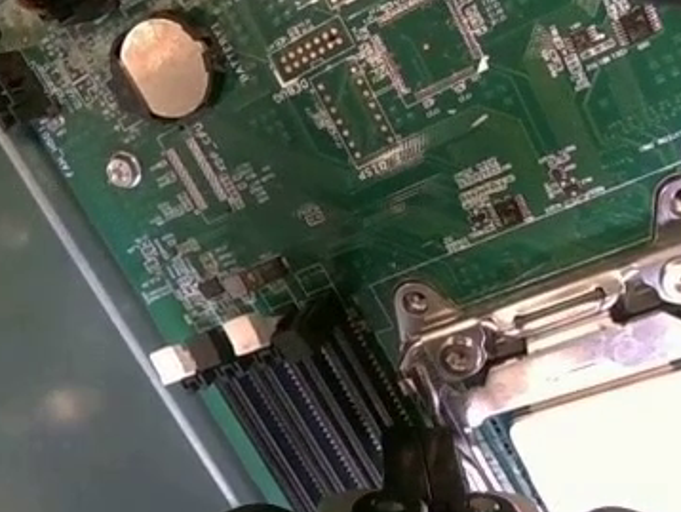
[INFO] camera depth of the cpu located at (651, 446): 14.7 centimetres
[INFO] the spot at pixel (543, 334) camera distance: 14.7 centimetres
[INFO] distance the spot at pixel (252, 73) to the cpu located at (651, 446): 10.8 centimetres
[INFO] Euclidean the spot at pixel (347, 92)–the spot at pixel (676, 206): 6.5 centimetres
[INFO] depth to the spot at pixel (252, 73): 14.9 centimetres
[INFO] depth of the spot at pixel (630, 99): 13.0 centimetres
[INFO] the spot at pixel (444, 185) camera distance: 14.7 centimetres
